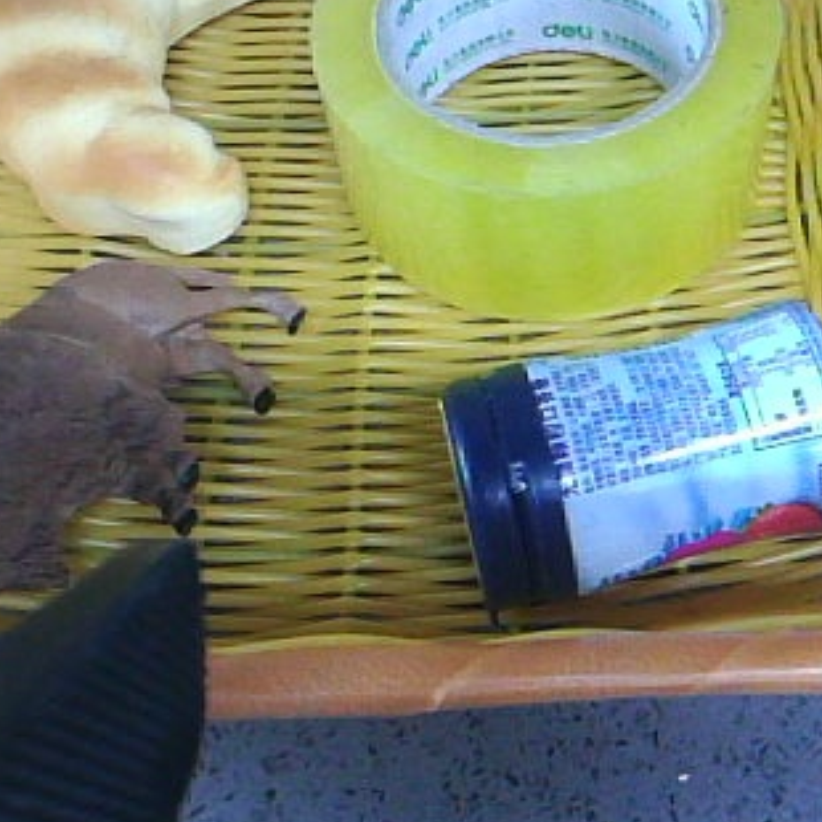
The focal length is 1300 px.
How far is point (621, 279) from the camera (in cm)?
31.0
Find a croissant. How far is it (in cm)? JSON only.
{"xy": [67, 38], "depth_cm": 31.5}
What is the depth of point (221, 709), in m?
0.20
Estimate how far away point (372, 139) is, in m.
0.29
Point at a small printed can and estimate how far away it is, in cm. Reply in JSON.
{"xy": [608, 468], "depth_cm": 24.6}
